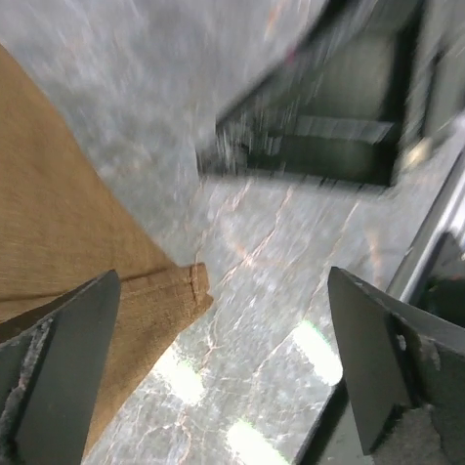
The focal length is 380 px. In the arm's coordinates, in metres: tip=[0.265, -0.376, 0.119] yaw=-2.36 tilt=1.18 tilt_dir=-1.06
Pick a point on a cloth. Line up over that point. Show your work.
Cloth: pixel (17, 221)
Where the gripper would land: (133, 293)
Gap right in the picture ≈ -0.067 m
Gap up in the picture ≈ 0.037 m
Picture right, in the arm's axes = (cos(yaw), sin(yaw)) = (cos(-2.36), sin(-2.36)) = (-0.710, -0.704)
Picture up, in the arm's axes = (-sin(yaw), cos(yaw)) = (0.704, -0.710)
Move = gap right · picture right + gap up · picture up = -0.067 · (-0.710, -0.704) + 0.037 · (0.704, -0.710) = (0.074, 0.021) m
Target = tip + move = (0.265, -0.376) + (0.074, 0.021) = (0.339, -0.355) m
Distance to move = √(0.074² + 0.021²) = 0.077 m
Lined up to begin with (within 0.02 m)? 0.077 ≥ 0.02, so no
